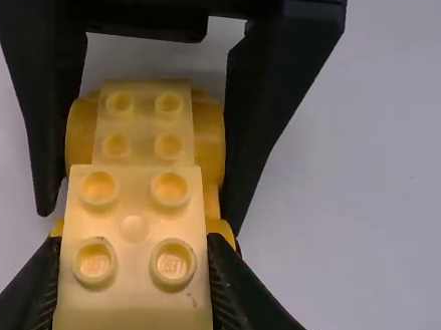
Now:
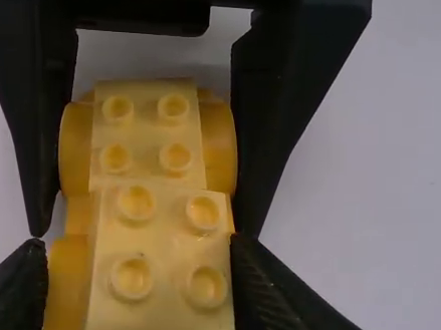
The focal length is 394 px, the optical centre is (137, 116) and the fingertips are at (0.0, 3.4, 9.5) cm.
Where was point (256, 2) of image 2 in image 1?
[248, 14]
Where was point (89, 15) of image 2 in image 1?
[99, 20]
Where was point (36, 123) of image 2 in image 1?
[46, 116]
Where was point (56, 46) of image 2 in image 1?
[67, 47]
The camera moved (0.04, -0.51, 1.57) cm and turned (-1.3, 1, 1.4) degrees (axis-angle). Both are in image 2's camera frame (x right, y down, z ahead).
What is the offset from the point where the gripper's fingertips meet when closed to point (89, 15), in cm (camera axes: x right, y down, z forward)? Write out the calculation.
Match in image 1: (99, 20)
Lens distortion: small
Without the rotation = (99, 20) rotated by (1.3, -1, -1.4) degrees = (89, 11)
Shift in y = 11 − 15 = -4 px, too small to triangulate
Estimated depth ≈ 13.4 cm
Right of the camera = (x − centre x) × depth ÷ focal length = (89 − 137) × 13.4 ÷ 394 = -1.6 cm
Down from the camera = (y − centre y) × depth ÷ focal length = (15 − 116) × 13.4 ÷ 394 = -3.4 cm
Offset = (right, down, depth) − fingertips = (-1.6, -3.4, 13.4) − (0.0, 3.4, 9.5) = (-1.6, -6.8, 3.9) cm
Would the fingertips close on that exact spot? no
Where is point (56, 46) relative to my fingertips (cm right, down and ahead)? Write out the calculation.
Match in image 1: (67, 47)
Lens distortion: small
Without the rotation = (67, 47) rotated by (1.3, -1, -1.4) degrees = (58, 39)
Shift in y = 39 − 46 = -7 px, too small to triangulate
Estimated depth ≈ 11.2 cm
Right of the camera = (x − centre x) × depth ÷ focal length = (56 − 137) × 11.2 ÷ 394 = -2.3 cm
Down from the camera = (y − centre y) × depth ÷ focal length = (46 − 116) × 11.2 ÷ 394 = -2.0 cm
Offset = (right, down, depth) − fingertips = (-2.3, -2.0, 11.2) − (0.0, 3.4, 9.5) = (-2.3, -5.4, 1.7) cm
Would the fingertips close on that exact spot? no
